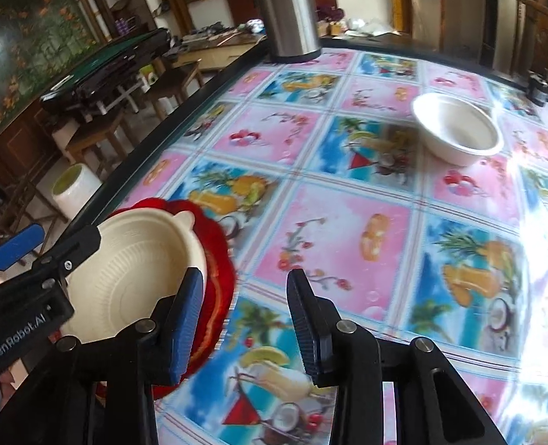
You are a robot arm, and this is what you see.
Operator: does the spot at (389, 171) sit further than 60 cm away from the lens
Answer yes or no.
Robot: No.
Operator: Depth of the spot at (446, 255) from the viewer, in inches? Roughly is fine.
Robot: It's 9 in away.
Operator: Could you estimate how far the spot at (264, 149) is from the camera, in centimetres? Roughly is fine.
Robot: Maybe 35 cm.
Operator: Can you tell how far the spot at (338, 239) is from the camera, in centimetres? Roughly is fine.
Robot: Looks like 25 cm.
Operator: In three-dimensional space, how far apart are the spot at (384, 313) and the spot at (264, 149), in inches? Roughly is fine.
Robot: Around 10 in, point to point.
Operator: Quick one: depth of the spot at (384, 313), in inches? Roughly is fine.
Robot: 8 in, roughly.
